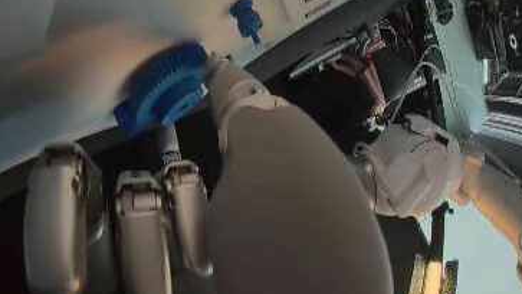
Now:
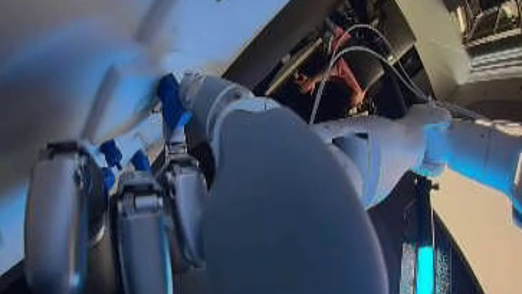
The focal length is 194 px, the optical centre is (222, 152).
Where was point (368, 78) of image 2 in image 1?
[394, 91]
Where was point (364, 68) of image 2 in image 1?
[392, 80]
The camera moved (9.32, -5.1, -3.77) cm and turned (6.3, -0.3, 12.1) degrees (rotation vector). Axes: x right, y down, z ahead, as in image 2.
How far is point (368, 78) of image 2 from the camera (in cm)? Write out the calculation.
Match in image 1: (394, 91)
Lens distortion: too large to triangulate
Depth by eye ≈ 113.9 cm
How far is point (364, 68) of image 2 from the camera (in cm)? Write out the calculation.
Match in image 1: (392, 80)
Lens distortion: too large to triangulate
Depth by eye ≈ 114.2 cm
